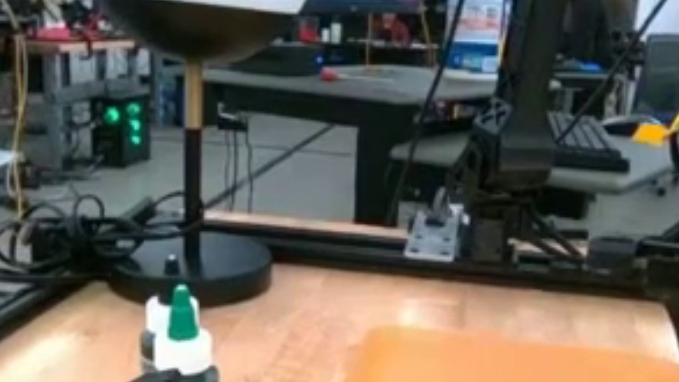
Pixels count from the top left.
**Question:** Based on this photo, what's the distance between the surface at (x=371, y=133) and the surface at (x=501, y=251) in mm?
**Answer:** 452 mm

**Question:** What's the z-distance of the surface at (x=501, y=251) from the camera in mm?
**Answer:** 752 mm

**Question:** What's the z-distance of the surface at (x=191, y=378) from the camera in mm?
**Answer:** 356 mm

**Question:** From where the camera sits, does the surface at (x=163, y=52) lie nearer than the surface at (x=378, y=174)? Answer yes or no.
**Answer:** Yes

